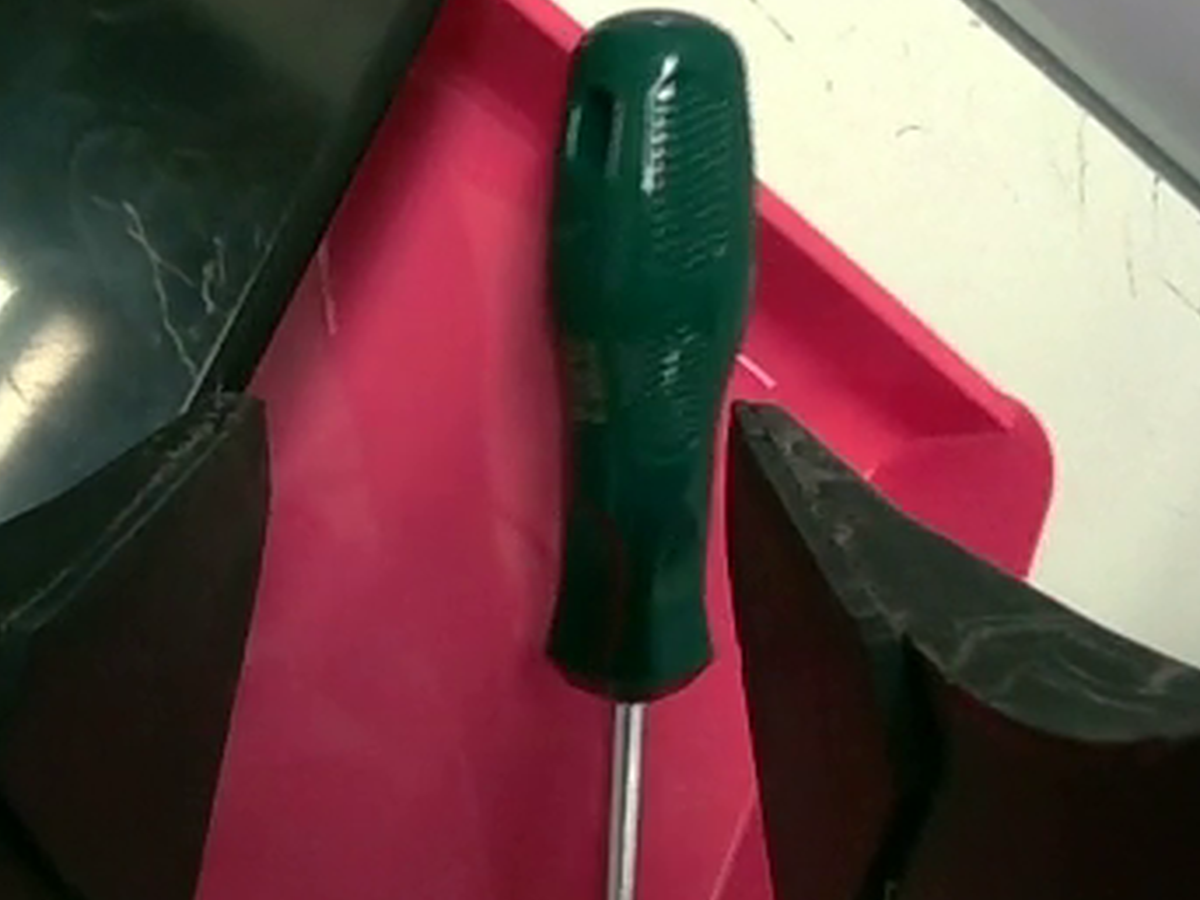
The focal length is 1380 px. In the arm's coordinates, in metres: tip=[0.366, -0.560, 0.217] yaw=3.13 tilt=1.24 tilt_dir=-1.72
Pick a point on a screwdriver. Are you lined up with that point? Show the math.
Screwdriver: at (655, 138)
Where the gripper would land if lowered vertically: (354, 517)
Error right in the image ≈ 0.029 m
Error up in the image ≈ 0.046 m
Image right, in the arm's axes = (cos(yaw), sin(yaw)) = (cos(3.13), sin(3.13)) = (-1.000, 0.012)
Image up, in the arm's axes = (-sin(yaw), cos(yaw)) = (-0.012, -1.000)
Move = error right × image right + error up × image up = 0.029 × (-1.000, 0.012) + 0.046 × (-0.012, -1.000) = (-0.030, -0.046) m
Target = tip + move = (0.366, -0.560) + (-0.030, -0.046) = (0.336, -0.606) m
Distance to move = √((-0.030)² + (-0.046)²) = 0.055 m
Lined up (within 0.02 m)? 0.055 ≥ 0.02, so no
